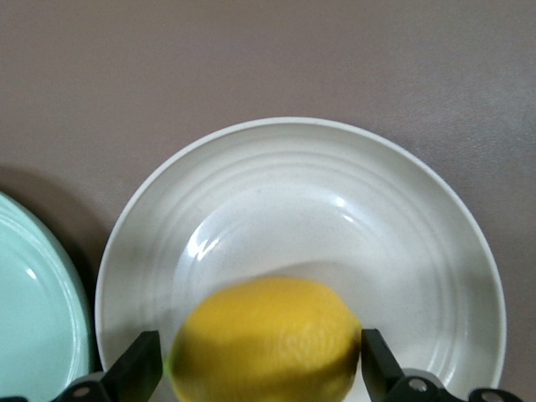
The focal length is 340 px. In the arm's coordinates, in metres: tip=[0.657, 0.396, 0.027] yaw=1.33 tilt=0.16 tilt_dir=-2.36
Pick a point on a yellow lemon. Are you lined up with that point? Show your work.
Yellow lemon: at (265, 351)
Spot straight below the gripper: (261, 334)
Error right in the image ≈ 0.009 m
Error up in the image ≈ 0.007 m (as if seen from straight overhead; perspective puts the point's pixel below the landing spot)
Image right, in the arm's axes = (cos(yaw), sin(yaw)) = (cos(1.33), sin(1.33)) = (0.238, 0.971)
Image up, in the arm's axes = (-sin(yaw), cos(yaw)) = (-0.971, 0.238)
Move = error right × image right + error up × image up = 0.009 × (0.238, 0.971) + 0.007 × (-0.971, 0.238) = (-0.005, 0.010) m
Goal = tip + move = (0.657, 0.396) + (-0.005, 0.010) = (0.652, 0.406) m
Length of the move = √((-0.005)² + 0.010²) = 0.011 m
Lined up (within 0.02 m)? 0.011 < 0.02, so yes
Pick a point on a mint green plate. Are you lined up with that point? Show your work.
Mint green plate: at (26, 298)
Spot straight below the gripper: (261, 334)
Error right in the image ≈ -0.142 m
Error up in the image ≈ 0.011 m
Image right, in the arm's axes = (cos(yaw), sin(yaw)) = (cos(1.33), sin(1.33)) = (0.238, 0.971)
Image up, in the arm's axes = (-sin(yaw), cos(yaw)) = (-0.971, 0.238)
Move = error right × image right + error up × image up = -0.142 × (0.238, 0.971) + 0.011 × (-0.971, 0.238) = (-0.044, -0.135) m
Goal = tip + move = (0.657, 0.396) + (-0.044, -0.135) = (0.613, 0.261) m
Length of the move = √((-0.044)² + (-0.135)²) = 0.142 m
Lined up (within 0.02 m)? 0.142 ≥ 0.02, so no
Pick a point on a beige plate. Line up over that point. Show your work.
Beige plate: at (353, 200)
Spot straight below the gripper: (261, 334)
Error right in the image ≈ 0.045 m
Error up in the image ≈ 0.064 m
Image right, in the arm's axes = (cos(yaw), sin(yaw)) = (cos(1.33), sin(1.33)) = (0.238, 0.971)
Image up, in the arm's axes = (-sin(yaw), cos(yaw)) = (-0.971, 0.238)
Move = error right × image right + error up × image up = 0.045 × (0.238, 0.971) + 0.064 × (-0.971, 0.238) = (-0.051, 0.059) m
Goal = tip + move = (0.657, 0.396) + (-0.051, 0.059) = (0.606, 0.455) m
Length of the move = √((-0.051)² + 0.059²) = 0.078 m
Lined up to begin with (within 0.02 m)? 0.078 ≥ 0.02, so no
